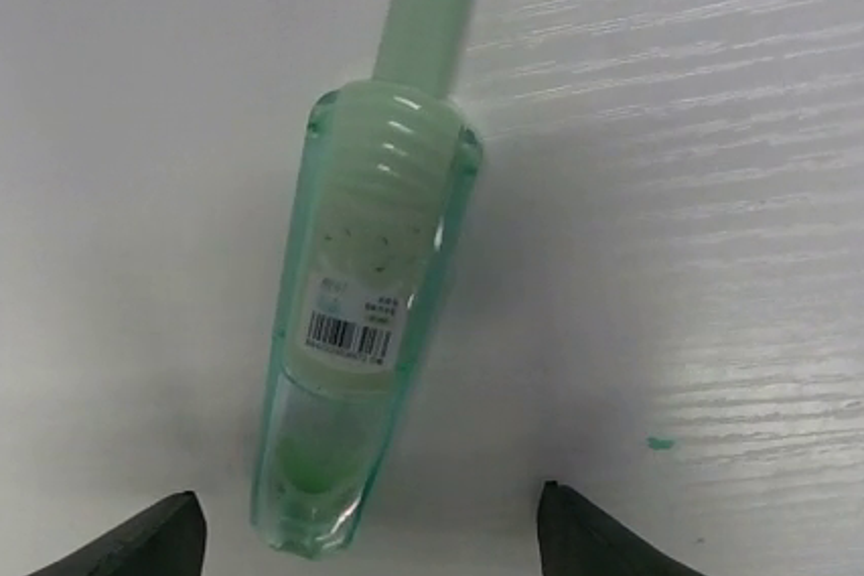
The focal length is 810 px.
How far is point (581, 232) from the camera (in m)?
0.133
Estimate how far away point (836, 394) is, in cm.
13.7
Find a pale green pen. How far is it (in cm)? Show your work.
Location: (390, 151)
Edge pixels: (293, 217), (455, 246)
Apparent span = √((455 - 293)² + (246 - 217)²) = 165 px
True span ≈ 2.7 cm
Distance from the camera = focal length · true span / apparent span = 810 · 2.7 / 165 = 13.3 cm
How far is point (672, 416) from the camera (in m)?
0.143
